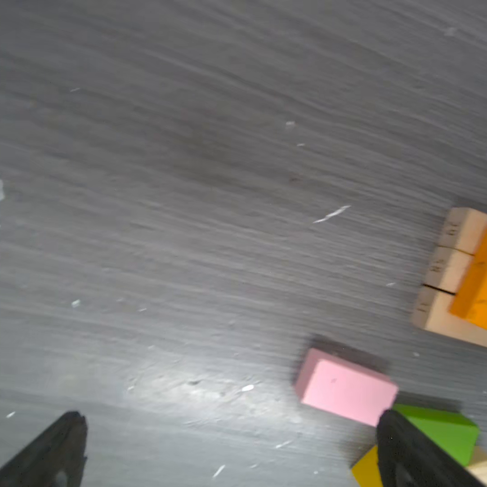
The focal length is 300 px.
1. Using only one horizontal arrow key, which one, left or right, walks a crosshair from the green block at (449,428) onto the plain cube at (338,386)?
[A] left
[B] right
A
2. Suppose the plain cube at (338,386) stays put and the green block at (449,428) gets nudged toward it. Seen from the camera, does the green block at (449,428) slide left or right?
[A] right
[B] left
B
